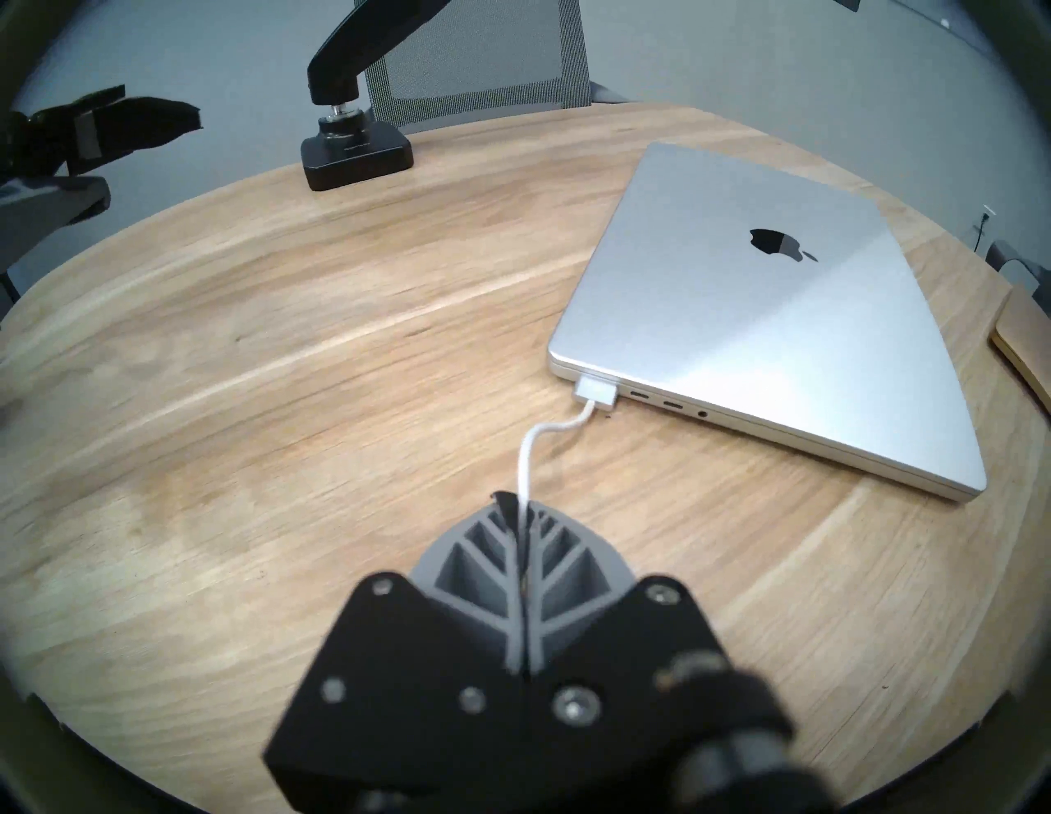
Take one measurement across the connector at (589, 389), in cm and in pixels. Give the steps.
Physical size ≈ 1.8 cm
Opposite edges: (575, 385), (616, 399)
Size in the image = sqrt((616 - 575)^2 + (399 - 385)^2) = 43 px
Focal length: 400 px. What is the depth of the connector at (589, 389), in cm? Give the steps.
Depth = focal length * physical size / size in the image = 400 * 1.8 / 43 = 16.7 cm
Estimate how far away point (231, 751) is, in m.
0.095
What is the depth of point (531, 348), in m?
0.204
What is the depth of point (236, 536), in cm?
14.2
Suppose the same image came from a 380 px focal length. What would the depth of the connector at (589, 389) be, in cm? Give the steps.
Depth = focal length * physical size / size in the image = 380 * 1.8 / 43 = 15.9 cm
